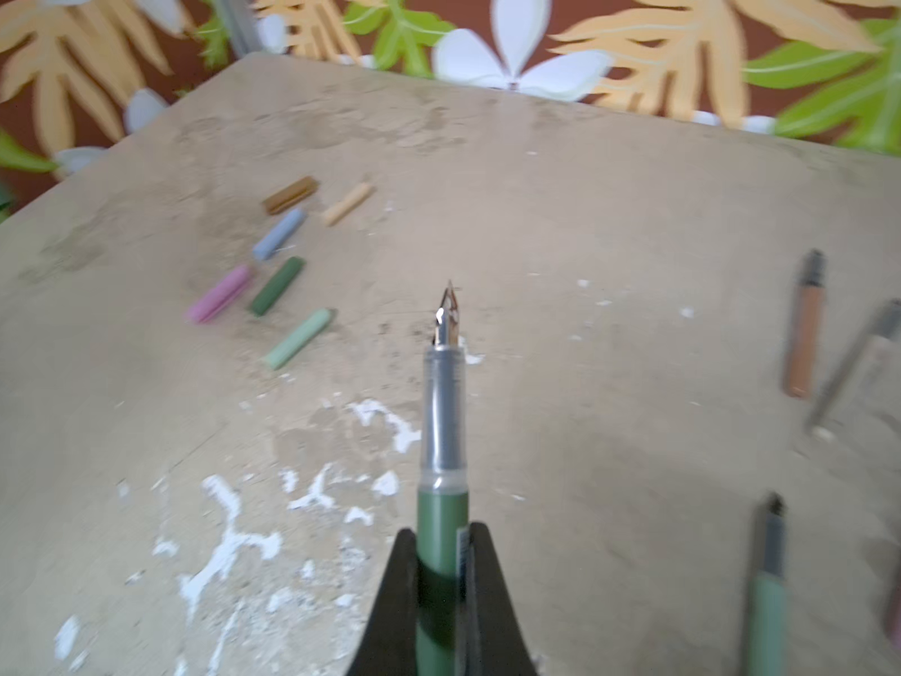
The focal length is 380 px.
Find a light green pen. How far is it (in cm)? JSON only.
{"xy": [441, 484], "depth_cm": 8.4}
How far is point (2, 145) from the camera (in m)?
0.460
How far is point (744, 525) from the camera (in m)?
0.198
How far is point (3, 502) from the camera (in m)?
0.258
